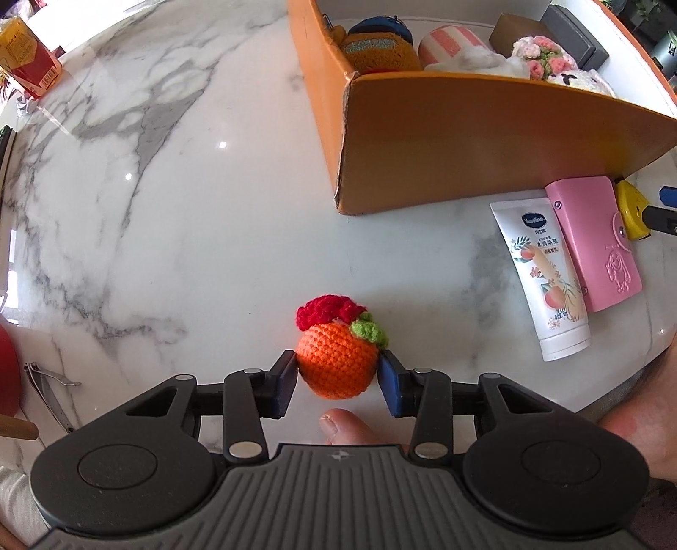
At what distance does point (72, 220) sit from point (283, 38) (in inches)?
9.16

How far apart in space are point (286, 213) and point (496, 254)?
12.6 centimetres

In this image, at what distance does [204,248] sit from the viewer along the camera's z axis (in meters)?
0.173

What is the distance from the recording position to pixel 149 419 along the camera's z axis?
0.210ft

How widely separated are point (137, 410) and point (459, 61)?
0.675 feet

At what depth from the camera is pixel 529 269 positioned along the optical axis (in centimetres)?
15.9

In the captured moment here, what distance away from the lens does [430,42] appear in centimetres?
14.8

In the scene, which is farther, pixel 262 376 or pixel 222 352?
pixel 222 352

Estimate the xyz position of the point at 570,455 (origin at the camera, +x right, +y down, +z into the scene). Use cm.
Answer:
(5.1, 3.7, 4.9)

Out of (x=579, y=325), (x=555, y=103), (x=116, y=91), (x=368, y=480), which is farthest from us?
(x=116, y=91)

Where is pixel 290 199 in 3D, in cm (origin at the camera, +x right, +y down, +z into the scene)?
(-2.7, -5.0, 17.8)

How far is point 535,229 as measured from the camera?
0.167 m

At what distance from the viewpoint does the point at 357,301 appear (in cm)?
16.8

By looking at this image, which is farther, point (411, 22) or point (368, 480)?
point (411, 22)

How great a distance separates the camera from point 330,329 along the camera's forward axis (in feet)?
0.422

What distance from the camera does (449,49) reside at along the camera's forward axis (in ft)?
0.455

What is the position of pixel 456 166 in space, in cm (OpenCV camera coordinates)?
(5.5, -5.5, 13.3)

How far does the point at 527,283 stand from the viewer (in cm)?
16.0

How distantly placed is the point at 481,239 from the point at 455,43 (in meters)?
0.121

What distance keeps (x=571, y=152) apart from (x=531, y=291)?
0.084 metres

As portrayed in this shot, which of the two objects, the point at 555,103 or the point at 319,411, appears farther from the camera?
the point at 319,411

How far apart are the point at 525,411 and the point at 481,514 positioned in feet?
0.147

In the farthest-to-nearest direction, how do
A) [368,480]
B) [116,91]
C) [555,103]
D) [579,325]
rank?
1. [116,91]
2. [579,325]
3. [555,103]
4. [368,480]
